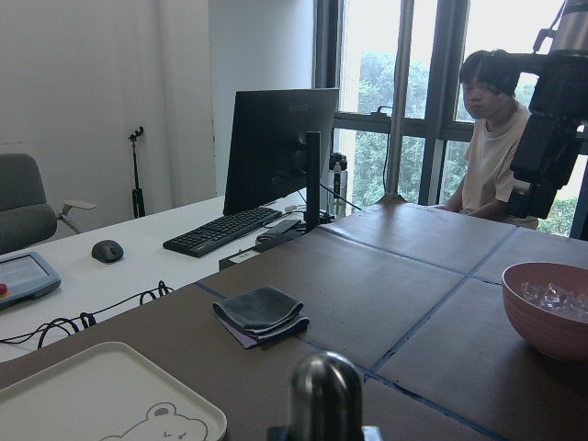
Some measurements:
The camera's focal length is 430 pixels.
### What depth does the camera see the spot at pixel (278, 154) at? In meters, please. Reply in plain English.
Judging by eye, the spot at pixel (278, 154) is 1.20 m from the camera.

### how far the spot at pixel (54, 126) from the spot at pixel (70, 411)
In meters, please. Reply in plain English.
Taking depth into account, the spot at pixel (54, 126) and the spot at pixel (70, 411) are 2.27 m apart.

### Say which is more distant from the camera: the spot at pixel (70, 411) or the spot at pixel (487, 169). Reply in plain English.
In this photo, of the spot at pixel (70, 411) and the spot at pixel (487, 169), the more distant one is the spot at pixel (487, 169).

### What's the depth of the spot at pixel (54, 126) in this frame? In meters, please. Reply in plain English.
The spot at pixel (54, 126) appears at a camera distance of 2.37 m.

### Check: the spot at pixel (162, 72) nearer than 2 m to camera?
Nope

